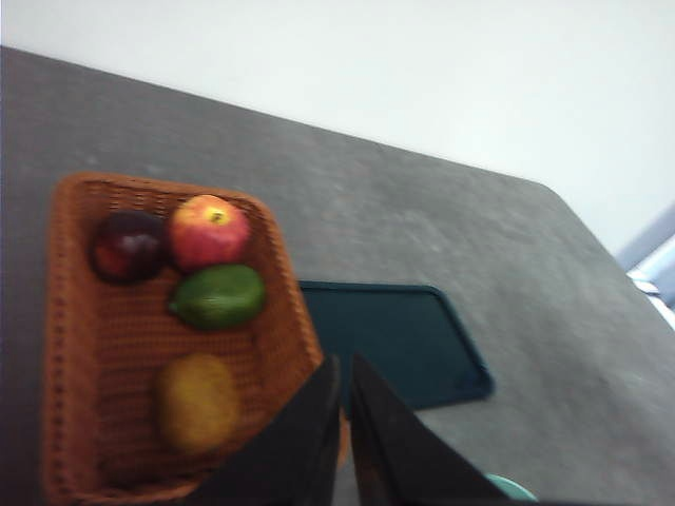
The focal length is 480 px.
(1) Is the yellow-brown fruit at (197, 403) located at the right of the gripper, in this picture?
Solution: No
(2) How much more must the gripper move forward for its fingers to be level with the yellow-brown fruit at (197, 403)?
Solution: That'd be 6.5 in.
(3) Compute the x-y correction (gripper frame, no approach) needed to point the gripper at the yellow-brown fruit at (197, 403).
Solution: Move 4.0 in to the left and 5.5 in down.
